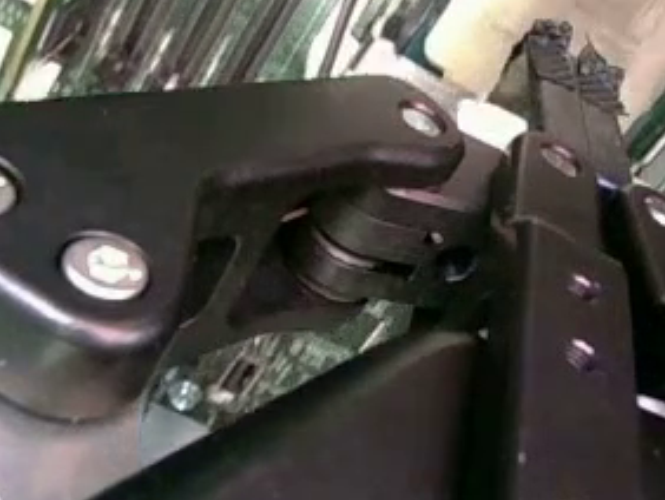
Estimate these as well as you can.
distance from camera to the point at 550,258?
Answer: That's 3.7 in.
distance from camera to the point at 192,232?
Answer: That's 3.2 in.
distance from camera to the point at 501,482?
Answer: That's 2.6 in.
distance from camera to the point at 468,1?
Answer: That's 6.4 in.
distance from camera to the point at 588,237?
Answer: That's 4.1 in.
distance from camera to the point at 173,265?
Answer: That's 3.0 in.
